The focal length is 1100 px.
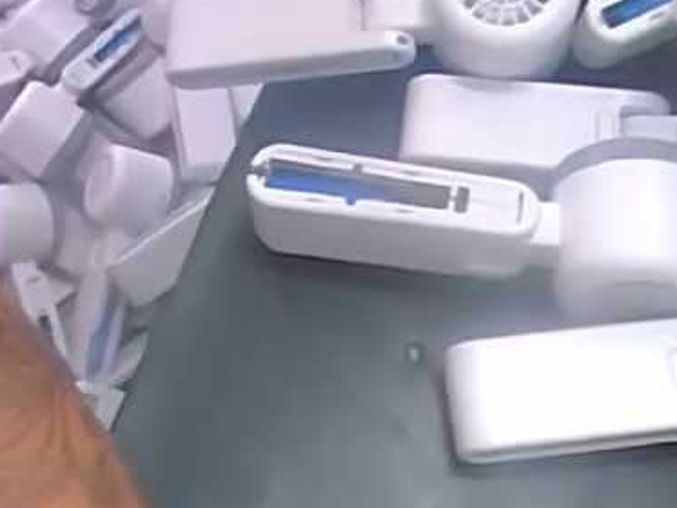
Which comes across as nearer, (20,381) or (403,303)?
(20,381)

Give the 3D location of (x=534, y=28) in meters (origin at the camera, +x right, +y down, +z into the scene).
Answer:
(0.074, -0.085, 0.404)

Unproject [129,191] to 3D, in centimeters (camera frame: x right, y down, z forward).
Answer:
(-14.7, -4.5, 77.2)

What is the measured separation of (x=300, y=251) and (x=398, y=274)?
38 mm

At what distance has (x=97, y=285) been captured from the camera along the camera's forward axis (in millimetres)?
784

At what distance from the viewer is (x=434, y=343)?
0.40 m

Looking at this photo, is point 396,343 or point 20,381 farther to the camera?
point 396,343

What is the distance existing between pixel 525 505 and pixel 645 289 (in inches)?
3.36

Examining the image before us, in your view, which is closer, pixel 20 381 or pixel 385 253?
pixel 20 381

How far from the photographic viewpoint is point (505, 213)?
0.38m

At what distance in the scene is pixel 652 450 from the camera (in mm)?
392

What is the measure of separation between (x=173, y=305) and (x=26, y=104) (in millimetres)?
399

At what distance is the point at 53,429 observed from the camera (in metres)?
0.32

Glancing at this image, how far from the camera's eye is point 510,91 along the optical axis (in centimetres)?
42.5

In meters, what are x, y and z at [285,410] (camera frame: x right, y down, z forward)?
(-0.019, 0.055, 0.397)

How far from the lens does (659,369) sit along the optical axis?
0.38m

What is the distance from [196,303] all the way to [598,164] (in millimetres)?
155

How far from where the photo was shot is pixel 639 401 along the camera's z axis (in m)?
0.37

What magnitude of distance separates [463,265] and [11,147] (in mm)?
459

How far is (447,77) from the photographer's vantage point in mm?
428

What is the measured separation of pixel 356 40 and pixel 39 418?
192mm
